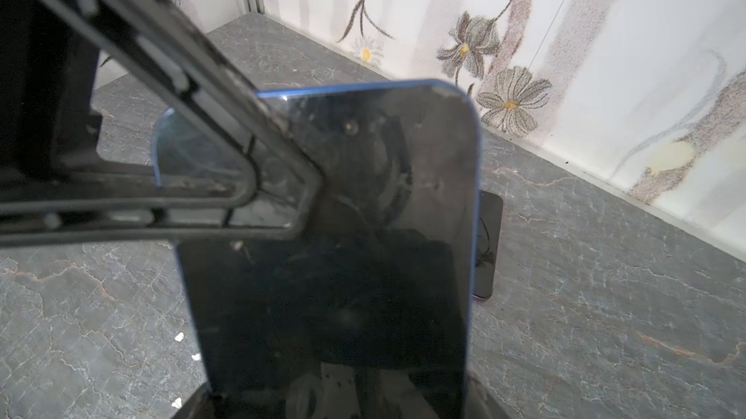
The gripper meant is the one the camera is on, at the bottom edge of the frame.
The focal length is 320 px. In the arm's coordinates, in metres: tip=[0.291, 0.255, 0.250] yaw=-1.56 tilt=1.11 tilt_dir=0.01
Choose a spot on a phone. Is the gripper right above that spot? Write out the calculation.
Phone: at (332, 291)
Where the gripper would land: (333, 401)
Error right in the picture ≈ 0.001 m
Error up in the picture ≈ 0.018 m
Picture right, in the arm's axes = (cos(yaw), sin(yaw)) = (cos(-1.56), sin(-1.56)) = (0.011, -1.000)
Picture up, in the arm's axes = (-sin(yaw), cos(yaw)) = (1.000, 0.011)
Move = error right × picture right + error up × picture up = 0.001 × (0.011, -1.000) + 0.018 × (1.000, 0.011) = (0.018, -0.001) m
New position = tip + move = (0.291, 0.255) + (0.018, -0.001) = (0.309, 0.254) m
Length of the move = √(0.018² + (-0.001)²) = 0.018 m
Lined up (within 0.02 m)? 0.018 < 0.02, so yes
